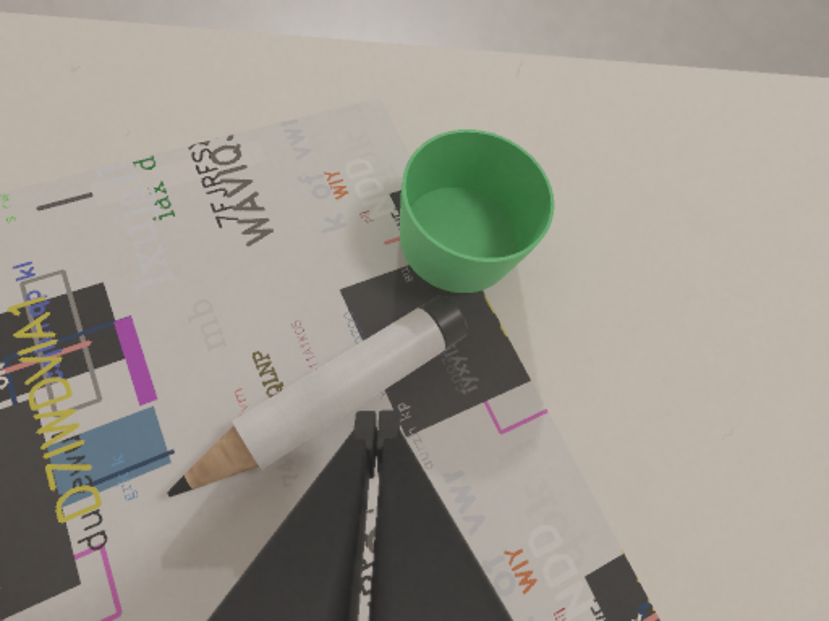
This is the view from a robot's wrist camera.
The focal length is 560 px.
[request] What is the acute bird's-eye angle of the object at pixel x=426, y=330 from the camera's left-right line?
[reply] Roughly 36 deg
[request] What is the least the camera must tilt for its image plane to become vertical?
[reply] Roughly 66 deg
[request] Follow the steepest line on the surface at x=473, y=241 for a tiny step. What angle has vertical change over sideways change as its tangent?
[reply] Roughly 0 deg
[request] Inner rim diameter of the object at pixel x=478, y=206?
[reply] Roughly 5.4 cm
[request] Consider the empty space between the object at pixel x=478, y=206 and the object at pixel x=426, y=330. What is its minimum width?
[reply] Roughly 0.7 cm
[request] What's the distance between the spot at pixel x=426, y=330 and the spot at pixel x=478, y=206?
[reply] Roughly 7.0 cm
